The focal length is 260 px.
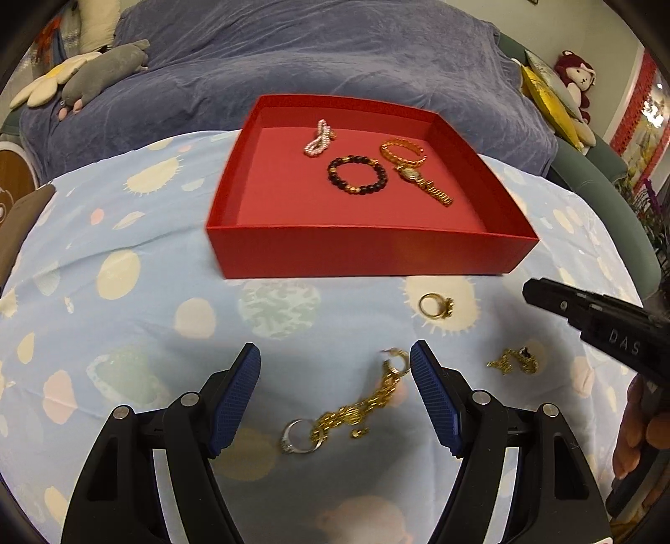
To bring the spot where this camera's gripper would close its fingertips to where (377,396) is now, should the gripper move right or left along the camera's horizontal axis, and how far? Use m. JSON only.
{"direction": "right", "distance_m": 0.024}

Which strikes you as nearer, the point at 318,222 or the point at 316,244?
the point at 316,244

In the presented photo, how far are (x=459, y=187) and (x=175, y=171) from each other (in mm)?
318

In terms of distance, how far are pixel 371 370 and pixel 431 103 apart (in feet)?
2.657

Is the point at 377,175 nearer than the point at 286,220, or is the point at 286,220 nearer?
the point at 286,220

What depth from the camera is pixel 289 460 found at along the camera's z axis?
0.362 feet

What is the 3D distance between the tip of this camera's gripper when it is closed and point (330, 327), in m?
0.026

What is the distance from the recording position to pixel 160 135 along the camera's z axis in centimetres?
54.2

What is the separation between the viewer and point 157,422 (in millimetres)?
63

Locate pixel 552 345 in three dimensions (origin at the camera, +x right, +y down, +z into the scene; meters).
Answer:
(0.196, 0.059, 0.170)

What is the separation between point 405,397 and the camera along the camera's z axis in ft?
0.452

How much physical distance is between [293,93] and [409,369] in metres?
0.714

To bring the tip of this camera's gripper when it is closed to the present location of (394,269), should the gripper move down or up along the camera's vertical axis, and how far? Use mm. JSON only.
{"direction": "up", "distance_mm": 43}

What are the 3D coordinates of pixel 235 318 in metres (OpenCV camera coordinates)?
(-0.062, 0.023, 0.149)

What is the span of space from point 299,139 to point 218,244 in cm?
20.4

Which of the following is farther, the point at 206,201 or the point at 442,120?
the point at 442,120

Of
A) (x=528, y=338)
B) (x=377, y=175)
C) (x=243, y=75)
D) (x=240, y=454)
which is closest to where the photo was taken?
(x=240, y=454)

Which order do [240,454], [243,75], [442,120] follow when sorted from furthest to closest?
[243,75]
[442,120]
[240,454]

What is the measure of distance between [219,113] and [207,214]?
586mm

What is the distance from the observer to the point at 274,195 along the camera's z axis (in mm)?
214

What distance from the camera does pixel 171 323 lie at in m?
0.140

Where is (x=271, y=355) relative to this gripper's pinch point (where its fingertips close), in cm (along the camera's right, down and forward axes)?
(-3.7, 0.7, 1.1)

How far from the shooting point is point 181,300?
0.490 ft

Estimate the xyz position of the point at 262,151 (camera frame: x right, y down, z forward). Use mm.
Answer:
(-82, -144, 253)

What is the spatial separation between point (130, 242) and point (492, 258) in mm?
294

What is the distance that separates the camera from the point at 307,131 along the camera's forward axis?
0.948 ft

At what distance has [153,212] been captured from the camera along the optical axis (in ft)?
0.608
